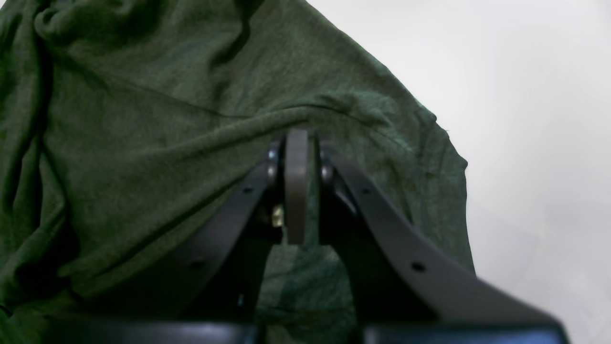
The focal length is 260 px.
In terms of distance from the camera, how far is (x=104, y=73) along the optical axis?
7.22 inches

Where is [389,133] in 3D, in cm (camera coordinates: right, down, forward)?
(5.1, -2.4, 16.0)

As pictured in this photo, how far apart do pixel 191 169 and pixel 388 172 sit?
12.5cm

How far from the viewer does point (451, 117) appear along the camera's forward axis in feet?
0.563

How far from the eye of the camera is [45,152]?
0.639 ft

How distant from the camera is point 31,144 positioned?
7.54 inches

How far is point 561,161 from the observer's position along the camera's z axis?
0.165m

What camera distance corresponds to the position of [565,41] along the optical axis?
167 millimetres

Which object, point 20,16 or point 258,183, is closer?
point 258,183

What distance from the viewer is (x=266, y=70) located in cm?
18.2

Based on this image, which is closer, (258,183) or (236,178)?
(258,183)

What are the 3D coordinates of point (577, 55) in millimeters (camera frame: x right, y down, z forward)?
(176, -76, 166)

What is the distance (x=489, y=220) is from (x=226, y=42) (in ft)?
0.697

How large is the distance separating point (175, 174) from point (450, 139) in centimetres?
18.1

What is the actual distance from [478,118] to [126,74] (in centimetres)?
24.1

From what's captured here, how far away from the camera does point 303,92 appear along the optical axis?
0.576 feet

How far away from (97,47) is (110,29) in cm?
1.7

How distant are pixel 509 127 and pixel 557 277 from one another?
0.100m

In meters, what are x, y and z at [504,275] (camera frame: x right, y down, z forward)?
(0.127, 0.066, 0.166)

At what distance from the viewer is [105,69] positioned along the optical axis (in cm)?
18.5
